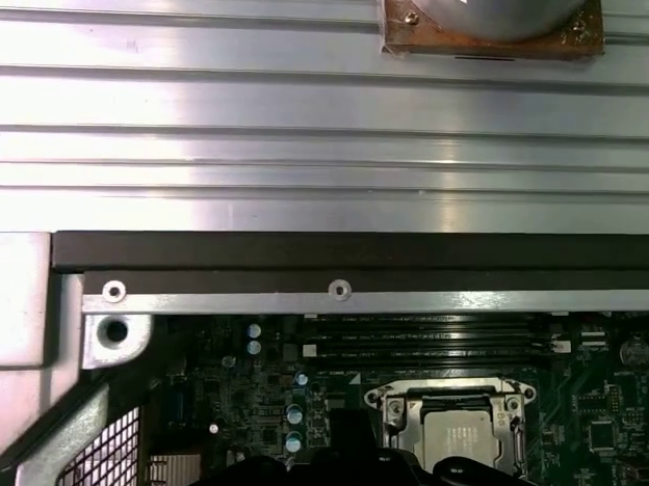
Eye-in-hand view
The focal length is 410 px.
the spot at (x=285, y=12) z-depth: 11 in
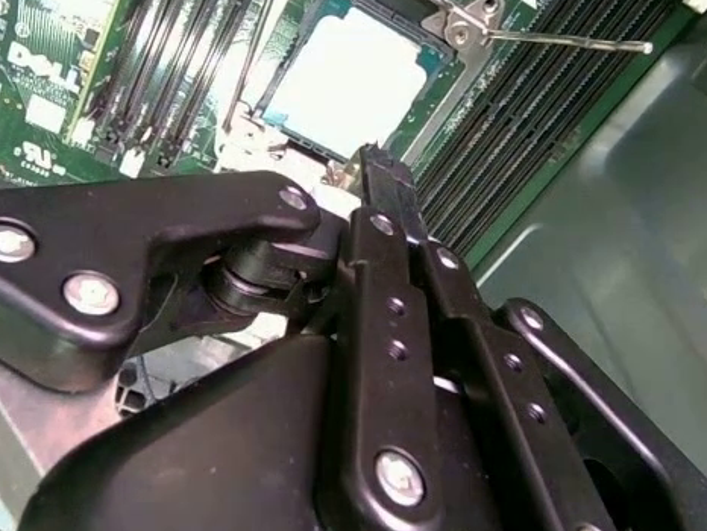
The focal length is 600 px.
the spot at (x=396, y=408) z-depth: 3 in
